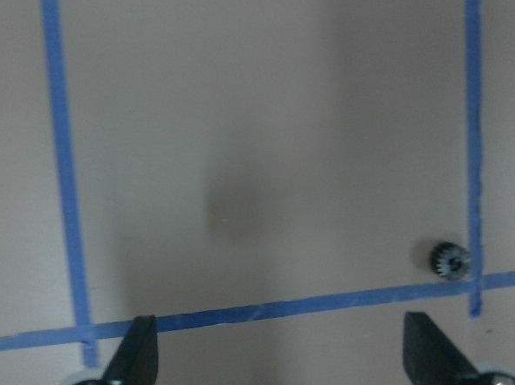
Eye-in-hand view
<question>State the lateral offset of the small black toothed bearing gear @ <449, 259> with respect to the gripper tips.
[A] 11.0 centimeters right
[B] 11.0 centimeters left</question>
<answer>[A]</answer>
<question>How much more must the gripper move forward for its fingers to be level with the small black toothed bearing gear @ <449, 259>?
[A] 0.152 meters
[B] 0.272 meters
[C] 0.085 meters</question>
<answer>[C]</answer>
